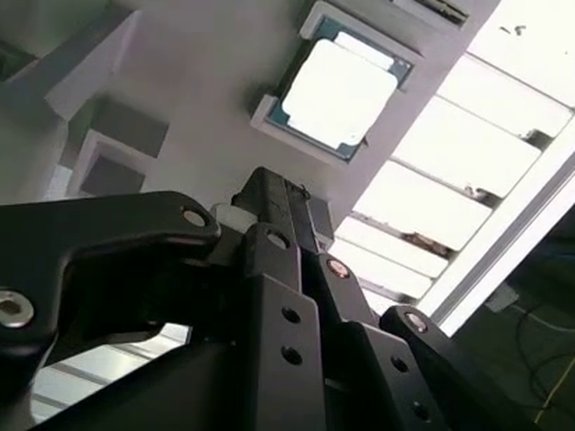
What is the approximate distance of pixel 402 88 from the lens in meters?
0.26

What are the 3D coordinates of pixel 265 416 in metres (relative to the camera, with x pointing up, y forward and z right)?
(-0.025, 0.068, -0.003)

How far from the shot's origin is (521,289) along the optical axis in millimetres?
1367

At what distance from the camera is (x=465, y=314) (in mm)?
355

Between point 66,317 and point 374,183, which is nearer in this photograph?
point 66,317

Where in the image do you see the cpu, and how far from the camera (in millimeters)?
[337, 95], 259 millimeters

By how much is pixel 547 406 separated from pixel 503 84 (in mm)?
1567

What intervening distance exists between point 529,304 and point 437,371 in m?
1.44

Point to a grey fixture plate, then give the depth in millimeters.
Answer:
(196, 11), 251 millimeters

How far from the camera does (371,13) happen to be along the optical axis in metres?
0.26

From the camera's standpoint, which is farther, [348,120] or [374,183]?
[374,183]

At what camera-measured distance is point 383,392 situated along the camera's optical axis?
86 millimetres

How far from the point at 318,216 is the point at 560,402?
1590 millimetres

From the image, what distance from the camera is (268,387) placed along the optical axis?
73 mm

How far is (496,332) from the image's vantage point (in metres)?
1.46

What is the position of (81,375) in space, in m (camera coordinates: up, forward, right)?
(-0.113, 0.373, -0.145)

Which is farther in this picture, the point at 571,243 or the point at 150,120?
the point at 571,243

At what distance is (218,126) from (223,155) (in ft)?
0.05

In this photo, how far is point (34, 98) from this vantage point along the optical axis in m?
0.14
